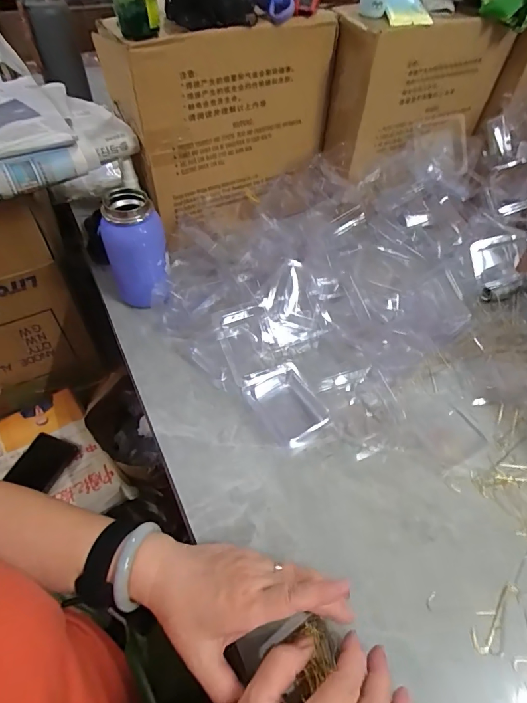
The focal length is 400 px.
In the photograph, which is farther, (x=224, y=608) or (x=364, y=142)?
(x=364, y=142)

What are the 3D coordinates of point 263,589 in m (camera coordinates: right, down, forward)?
(0.000, 0.180, 0.302)

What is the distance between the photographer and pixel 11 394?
0.78 m

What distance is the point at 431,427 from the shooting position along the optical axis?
0.46 metres

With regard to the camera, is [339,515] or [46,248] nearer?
[339,515]

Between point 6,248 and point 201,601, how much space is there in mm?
539

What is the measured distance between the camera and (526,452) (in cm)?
44.7

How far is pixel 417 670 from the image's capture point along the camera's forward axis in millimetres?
318

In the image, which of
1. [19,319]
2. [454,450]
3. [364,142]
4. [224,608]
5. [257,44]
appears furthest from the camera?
[19,319]

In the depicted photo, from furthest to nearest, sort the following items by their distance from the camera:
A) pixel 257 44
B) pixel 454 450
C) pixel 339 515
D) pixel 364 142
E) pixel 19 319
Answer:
pixel 19 319 → pixel 364 142 → pixel 257 44 → pixel 454 450 → pixel 339 515

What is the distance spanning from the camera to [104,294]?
1.869 ft

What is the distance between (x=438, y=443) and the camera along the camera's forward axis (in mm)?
442

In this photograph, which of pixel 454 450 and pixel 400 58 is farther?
pixel 400 58

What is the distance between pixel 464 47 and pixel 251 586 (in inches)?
28.51

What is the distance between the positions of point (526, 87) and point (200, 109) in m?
0.52

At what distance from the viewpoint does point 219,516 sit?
385mm

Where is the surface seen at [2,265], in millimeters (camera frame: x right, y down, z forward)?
(-384, -127, 588)

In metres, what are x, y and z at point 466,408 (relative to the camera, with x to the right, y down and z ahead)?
(0.243, 0.069, 0.475)

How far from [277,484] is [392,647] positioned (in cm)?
16.2

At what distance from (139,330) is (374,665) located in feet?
1.40

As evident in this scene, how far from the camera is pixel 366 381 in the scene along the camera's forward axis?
48.7 cm

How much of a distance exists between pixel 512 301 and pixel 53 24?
3.173 ft

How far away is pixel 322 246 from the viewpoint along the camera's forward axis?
59.2cm
